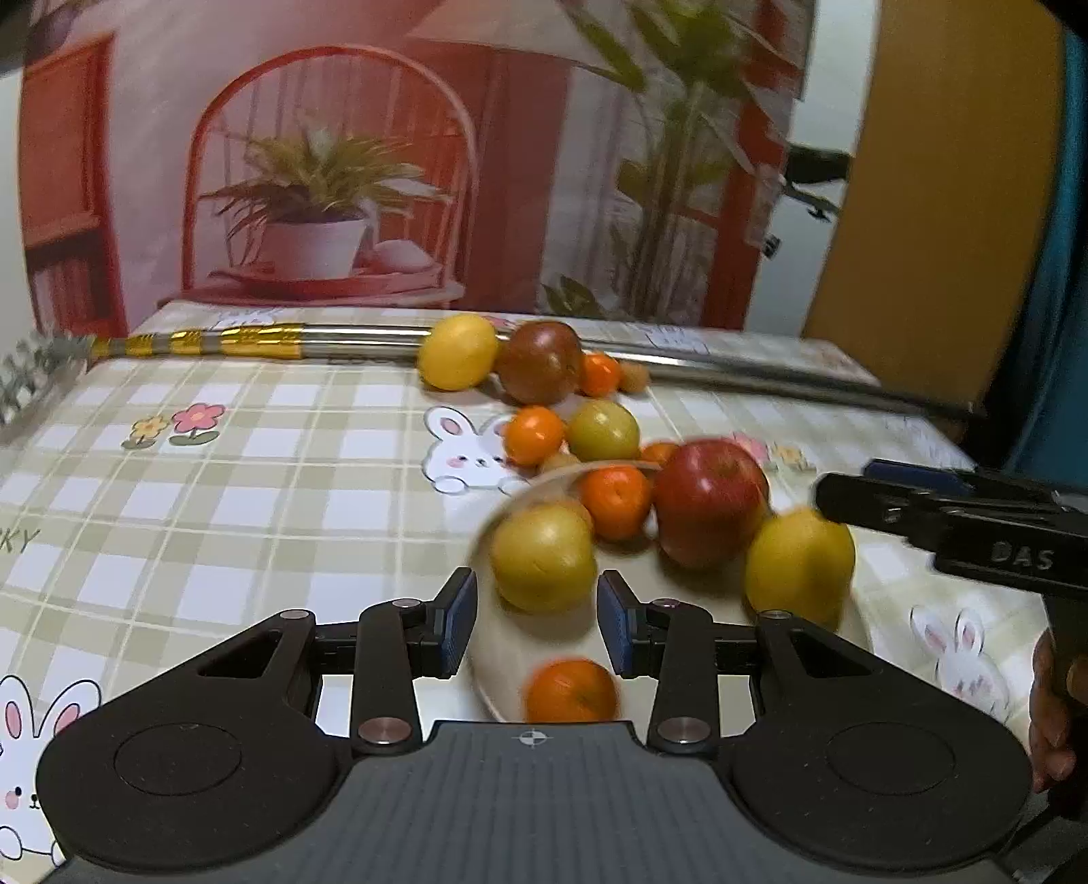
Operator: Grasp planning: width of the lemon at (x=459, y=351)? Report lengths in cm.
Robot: 5.2 centimeters.
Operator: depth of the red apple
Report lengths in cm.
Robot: 21.9 centimeters.
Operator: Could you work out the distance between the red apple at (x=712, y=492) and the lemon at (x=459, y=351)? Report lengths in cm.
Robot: 20.4 centimeters.
